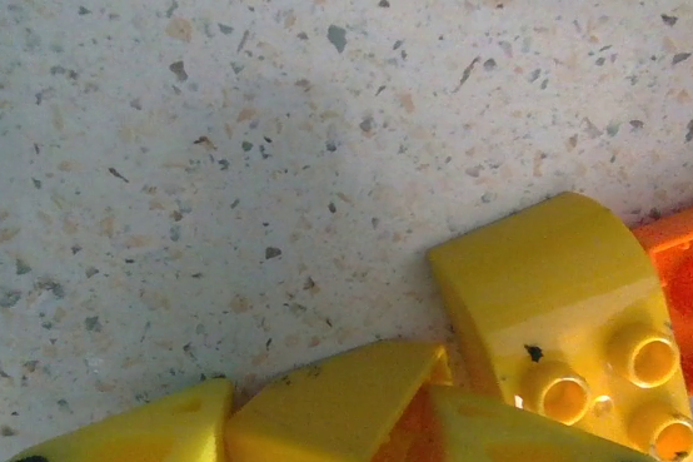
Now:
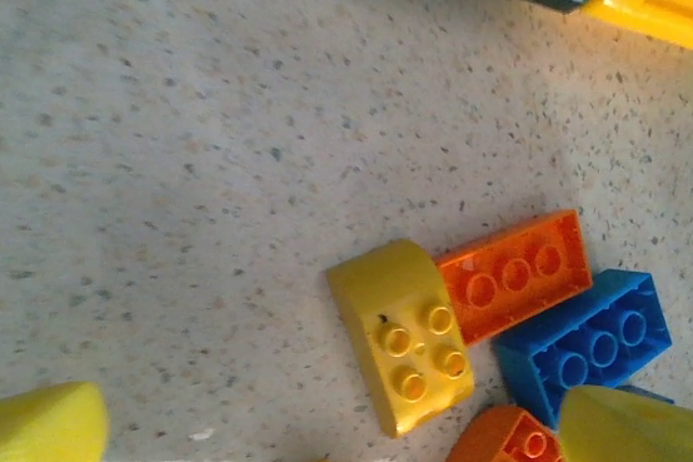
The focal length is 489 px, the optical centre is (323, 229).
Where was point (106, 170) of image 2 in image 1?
[36, 79]
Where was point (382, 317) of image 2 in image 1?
[531, 350]
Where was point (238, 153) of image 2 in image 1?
[266, 39]
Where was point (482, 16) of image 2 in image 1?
out of view
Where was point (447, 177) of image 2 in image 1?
[667, 73]
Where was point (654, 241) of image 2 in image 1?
out of view
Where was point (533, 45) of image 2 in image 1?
out of view
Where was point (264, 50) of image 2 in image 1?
out of view
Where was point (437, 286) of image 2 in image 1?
[643, 288]
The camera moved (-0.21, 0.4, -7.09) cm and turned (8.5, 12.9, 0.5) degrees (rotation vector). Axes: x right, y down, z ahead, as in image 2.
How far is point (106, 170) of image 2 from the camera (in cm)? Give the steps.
Match in image 1: (36, 79)
Lens distortion: small
With the camera's turn undone = (36, 79) rotated by (-8.5, -12.9, -0.5) degrees = (-124, 140)
Disparity in x = -124 - 106 = -230 px
Pixels from centre = -124 - 323 = -447 px
Depth = (focal length × move right - pixels from centre × move ahead) / disparity = (489 × (-0.21) - (-447) × (-7.09)) / (-230) = (-102.69 - 3169.23) / (-230) = -3271.92 / (-230) = 14.2 cm
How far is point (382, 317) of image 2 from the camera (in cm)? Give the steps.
Match in image 1: (531, 350)
Lens distortion: small
With the camera's turn undone = (531, 350) rotated by (-8.5, -12.9, -0.5) degrees = (418, 418)
Disparity in y = 418 - 317 = 101 px
Pixels from centre = 418 - 229 = 189 px
Depth = (focal length × move down - pixels from centre × move ahead) / disparity = (489 × 0.4 - 189 × (-7.09)) / 101 = (195.6 - (-1340.01)) / 101 = 1535.61 / 101 = 15.2 cm
